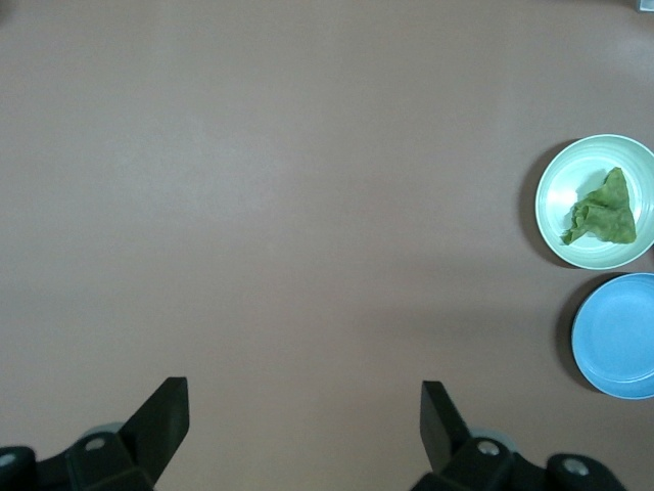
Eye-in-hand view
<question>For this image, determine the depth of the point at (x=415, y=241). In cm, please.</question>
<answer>60.8 centimeters</answer>
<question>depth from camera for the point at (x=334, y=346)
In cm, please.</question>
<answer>62.3 centimeters</answer>
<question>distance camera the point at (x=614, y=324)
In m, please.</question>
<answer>0.614 meters</answer>
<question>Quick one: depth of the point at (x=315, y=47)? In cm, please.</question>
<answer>58.2 centimeters</answer>
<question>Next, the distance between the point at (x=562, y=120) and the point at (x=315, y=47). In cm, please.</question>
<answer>38.6 centimeters</answer>
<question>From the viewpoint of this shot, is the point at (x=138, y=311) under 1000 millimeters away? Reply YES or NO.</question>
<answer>YES</answer>
